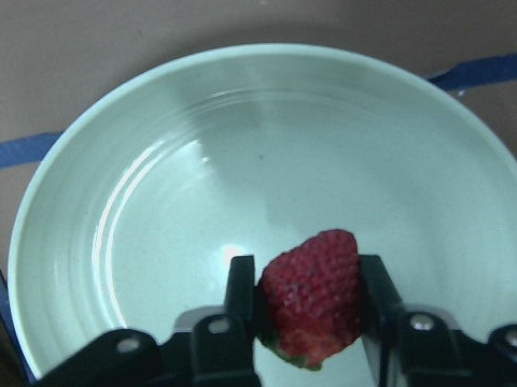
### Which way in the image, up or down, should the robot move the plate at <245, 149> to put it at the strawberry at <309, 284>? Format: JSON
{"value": "down"}

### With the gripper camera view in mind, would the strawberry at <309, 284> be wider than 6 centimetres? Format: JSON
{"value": false}

